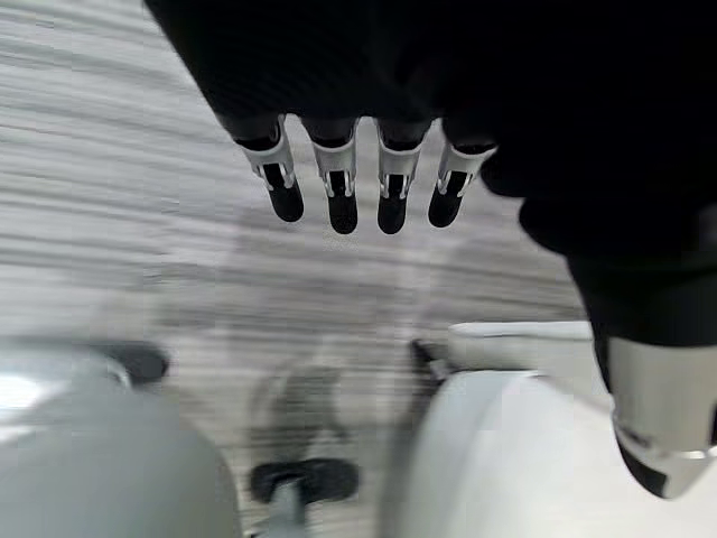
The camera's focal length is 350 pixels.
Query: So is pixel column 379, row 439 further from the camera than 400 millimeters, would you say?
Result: Yes.
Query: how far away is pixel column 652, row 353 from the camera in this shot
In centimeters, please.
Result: Its depth is about 6.5 centimeters.
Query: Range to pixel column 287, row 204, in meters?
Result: I'd estimate 0.162 meters.
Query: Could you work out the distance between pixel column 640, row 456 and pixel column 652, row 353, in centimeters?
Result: About 3.0 centimeters.
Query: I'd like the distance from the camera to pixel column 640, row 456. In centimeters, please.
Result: I'd estimate 7.8 centimeters.
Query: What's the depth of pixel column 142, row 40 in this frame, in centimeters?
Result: It's 55.8 centimeters away.
